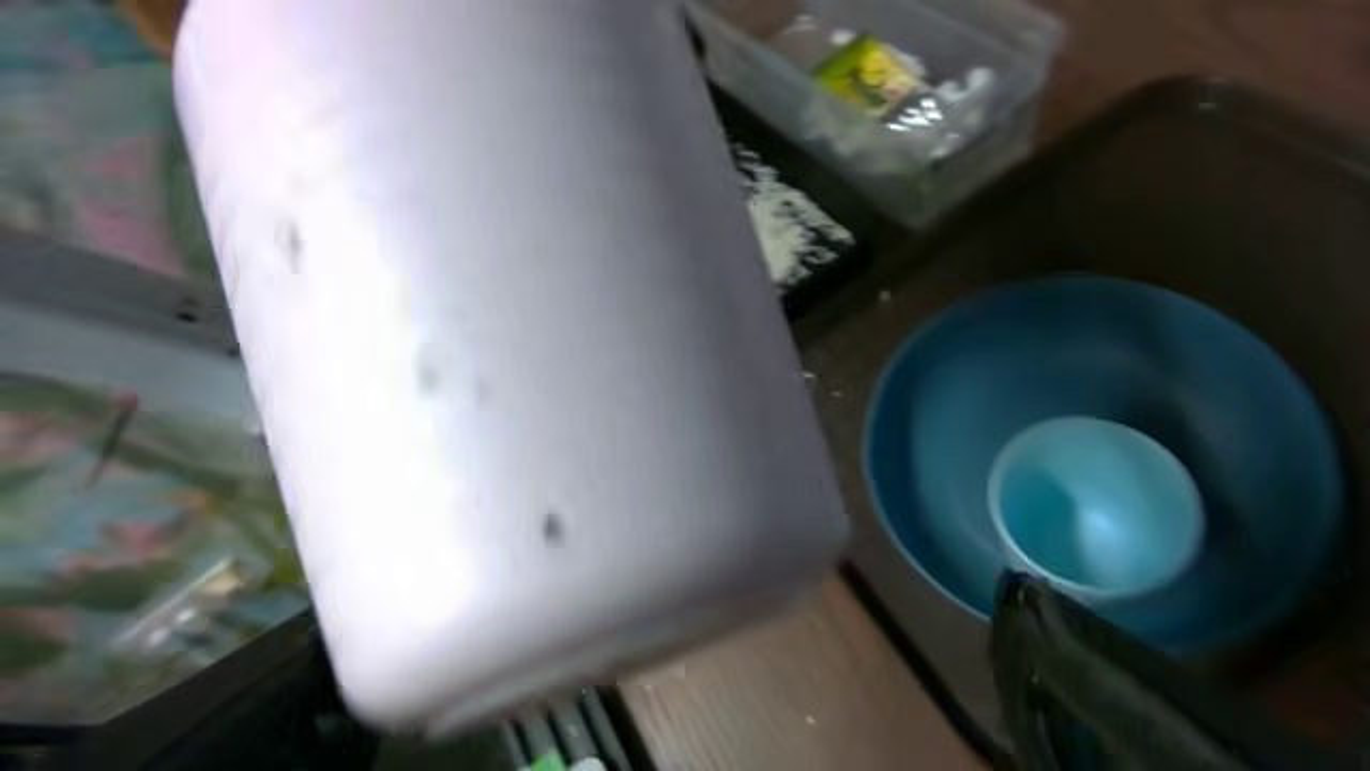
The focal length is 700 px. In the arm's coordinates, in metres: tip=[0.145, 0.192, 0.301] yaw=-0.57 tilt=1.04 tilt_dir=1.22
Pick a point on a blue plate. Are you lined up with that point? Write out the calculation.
Blue plate: at (1097, 345)
Where the gripper would land, going straight down: (677, 637)
Gap right in the picture ≈ 0.145 m
Gap up in the picture ≈ 0.209 m
Picture right, in the arm's axes = (cos(yaw), sin(yaw)) = (cos(-0.57), sin(-0.57)) = (0.842, -0.540)
Picture up, in the arm's axes = (-sin(yaw), cos(yaw)) = (0.540, 0.842)
Move = gap right * picture right + gap up * picture up = 0.145 * (0.842, -0.540) + 0.209 * (0.540, 0.842) = (0.235, 0.098) m
Goal = tip + move = (0.145, 0.192) + (0.235, 0.098) = (0.380, 0.290) m
Distance to move = sqrt(0.235^2 + 0.098^2) = 0.255 m
Lined up (within 0.02 m)? 0.255 >= 0.02, so no
